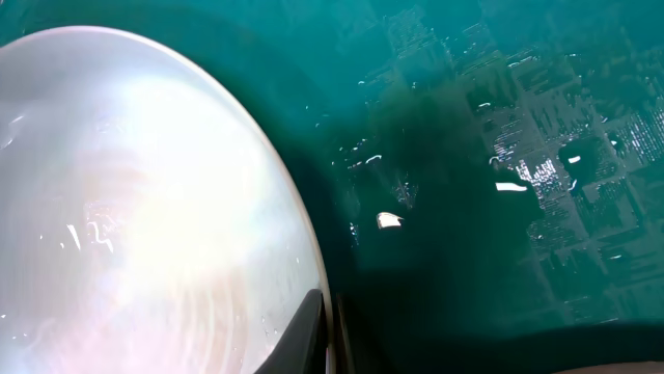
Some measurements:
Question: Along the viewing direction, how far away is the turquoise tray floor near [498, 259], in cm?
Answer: 9 cm.

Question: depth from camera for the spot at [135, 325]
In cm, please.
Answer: 12 cm.

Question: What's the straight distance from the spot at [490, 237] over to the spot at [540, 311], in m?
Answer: 0.02 m.

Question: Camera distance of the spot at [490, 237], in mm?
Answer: 88 mm.

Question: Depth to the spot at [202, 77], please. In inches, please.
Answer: 4 in.

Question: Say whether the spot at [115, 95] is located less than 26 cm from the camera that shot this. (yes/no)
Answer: Yes.

